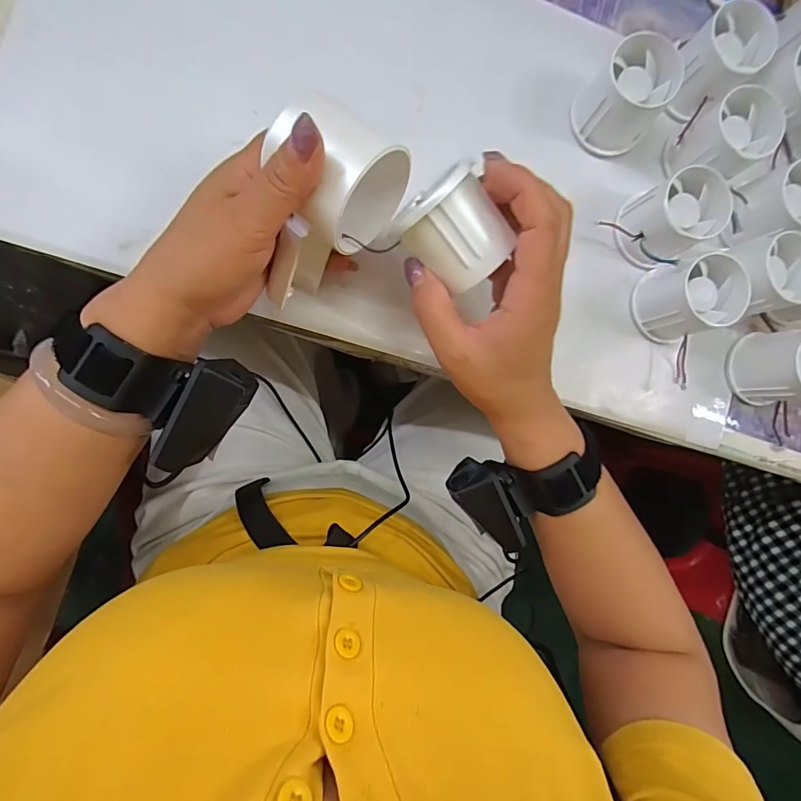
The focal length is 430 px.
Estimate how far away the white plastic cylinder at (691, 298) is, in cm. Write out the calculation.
Edges: (631, 314), (750, 281)
Real size: about 9.0 cm
Size in pixels = sqrt((750 - 631)^2 + (314 - 281)^2) = 123 px
Depth = focal length * real size / size in pixels = 430 * 9.0 / 123 = 31.5 cm
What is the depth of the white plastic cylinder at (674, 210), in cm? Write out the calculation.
Edges: (619, 249), (729, 185)
Real size: about 9.3 cm
Size in pixels = sqrt((729 - 619)^2 + (249 - 185)^2) = 127 px
Depth = focal length * real size / size in pixels = 430 * 9.3 / 127 = 31.5 cm
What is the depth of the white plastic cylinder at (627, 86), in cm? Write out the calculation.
Edges: (671, 42), (583, 148)
Real size: about 9.9 cm
Size in pixels = sqrt((671 - 583)^2 + (148 - 42)^2) = 138 px
Depth = focal length * real size / size in pixels = 430 * 9.9 / 138 = 30.8 cm
